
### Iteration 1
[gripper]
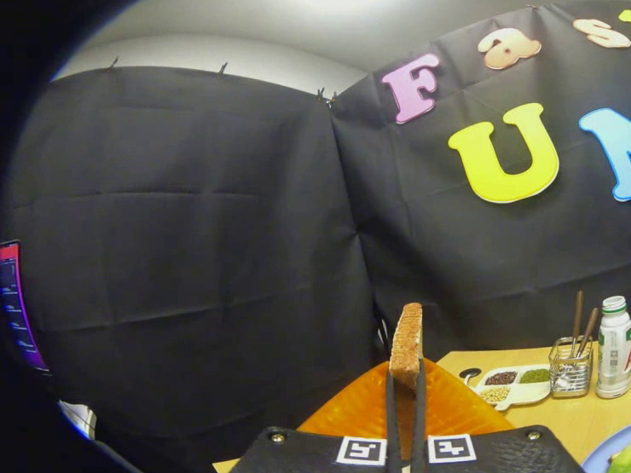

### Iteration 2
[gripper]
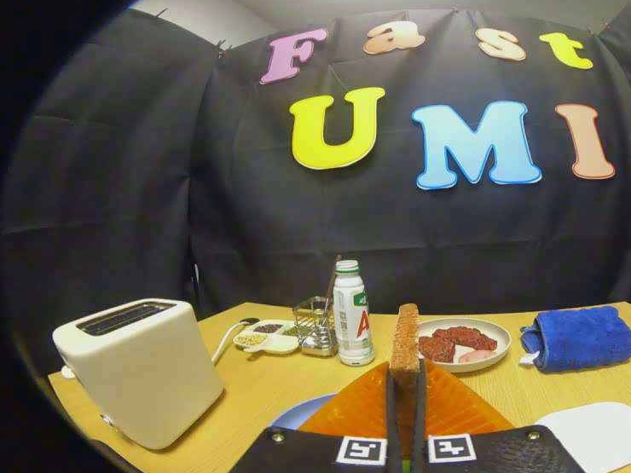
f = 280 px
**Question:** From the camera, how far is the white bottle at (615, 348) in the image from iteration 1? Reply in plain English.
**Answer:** Its depth is about 184 mm.

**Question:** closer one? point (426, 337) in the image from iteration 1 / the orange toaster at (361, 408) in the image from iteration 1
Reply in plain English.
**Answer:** Closer: the orange toaster at (361, 408) in the image from iteration 1

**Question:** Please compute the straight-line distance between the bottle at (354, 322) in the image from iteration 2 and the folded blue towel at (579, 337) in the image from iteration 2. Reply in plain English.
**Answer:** ~379 mm

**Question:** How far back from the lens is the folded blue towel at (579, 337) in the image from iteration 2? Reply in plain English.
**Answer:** The camera is 256 mm from the folded blue towel at (579, 337) in the image from iteration 2.

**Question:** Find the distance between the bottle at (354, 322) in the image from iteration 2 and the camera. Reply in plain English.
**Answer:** 440 mm from the camera.

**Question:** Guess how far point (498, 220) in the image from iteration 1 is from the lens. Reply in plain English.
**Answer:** Maybe 661 mm.

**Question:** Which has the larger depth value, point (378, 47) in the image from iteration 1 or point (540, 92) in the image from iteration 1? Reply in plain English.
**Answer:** That's point (378, 47) in the image from iteration 1.

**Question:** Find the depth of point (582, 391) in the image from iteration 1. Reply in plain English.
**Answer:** Depth: 227 mm.

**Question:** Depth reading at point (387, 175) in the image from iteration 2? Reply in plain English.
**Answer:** Estimated at 788 mm.

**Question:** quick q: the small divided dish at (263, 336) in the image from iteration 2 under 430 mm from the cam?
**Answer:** no

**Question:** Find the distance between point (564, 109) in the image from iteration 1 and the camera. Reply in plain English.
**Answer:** Point (564, 109) in the image from iteration 1 sits about 490 mm away.

